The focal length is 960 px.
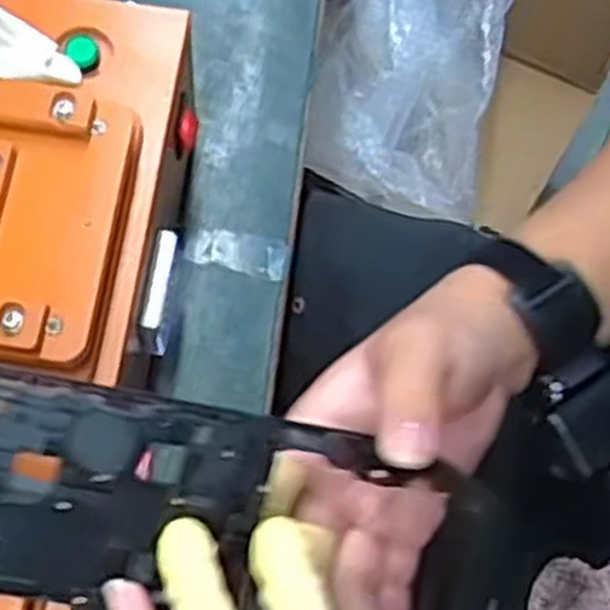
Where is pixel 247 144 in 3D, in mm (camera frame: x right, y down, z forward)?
(-36, -100, 589)

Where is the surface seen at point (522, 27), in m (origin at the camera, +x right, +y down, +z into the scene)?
(0.259, -0.333, 1.143)

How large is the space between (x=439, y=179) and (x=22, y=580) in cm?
85.0

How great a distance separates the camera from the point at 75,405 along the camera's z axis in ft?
1.022

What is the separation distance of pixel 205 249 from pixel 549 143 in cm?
79.1

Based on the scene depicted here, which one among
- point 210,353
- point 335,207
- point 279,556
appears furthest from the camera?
point 335,207

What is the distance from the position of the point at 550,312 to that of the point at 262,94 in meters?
0.260

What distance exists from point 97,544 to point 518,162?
103.4cm

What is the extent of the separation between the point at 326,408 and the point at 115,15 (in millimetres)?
231

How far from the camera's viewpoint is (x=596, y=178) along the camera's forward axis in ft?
1.486

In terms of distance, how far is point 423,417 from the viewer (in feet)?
1.075

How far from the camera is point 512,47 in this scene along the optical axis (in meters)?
1.195

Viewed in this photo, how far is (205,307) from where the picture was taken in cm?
55.4

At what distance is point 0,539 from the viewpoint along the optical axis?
315 millimetres

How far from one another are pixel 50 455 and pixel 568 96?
104.8 cm

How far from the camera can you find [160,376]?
0.533 meters

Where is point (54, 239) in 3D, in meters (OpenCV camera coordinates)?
(-0.104, -0.027, 0.396)

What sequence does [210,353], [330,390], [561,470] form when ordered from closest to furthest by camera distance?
[330,390] → [561,470] → [210,353]

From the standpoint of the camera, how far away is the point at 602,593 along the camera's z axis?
431mm

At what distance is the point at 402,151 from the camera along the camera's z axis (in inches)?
42.70

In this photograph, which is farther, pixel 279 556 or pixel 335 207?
pixel 335 207

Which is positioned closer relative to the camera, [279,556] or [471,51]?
[279,556]

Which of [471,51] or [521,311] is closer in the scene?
[521,311]
